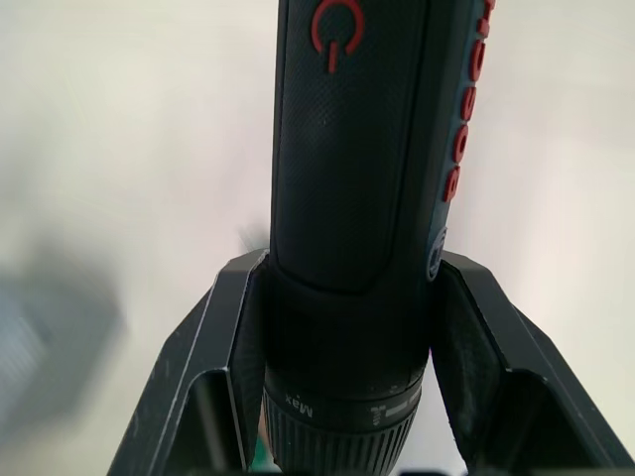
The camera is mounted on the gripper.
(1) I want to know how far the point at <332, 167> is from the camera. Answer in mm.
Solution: ~65 mm
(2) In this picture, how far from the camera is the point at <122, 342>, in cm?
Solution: ~23.5 cm
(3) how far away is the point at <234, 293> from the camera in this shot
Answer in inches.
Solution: ~2.8 in
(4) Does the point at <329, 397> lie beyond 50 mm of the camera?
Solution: yes
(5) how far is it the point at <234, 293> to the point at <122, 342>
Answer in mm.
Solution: ~203 mm
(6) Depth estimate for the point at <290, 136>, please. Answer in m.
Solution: ~0.069 m
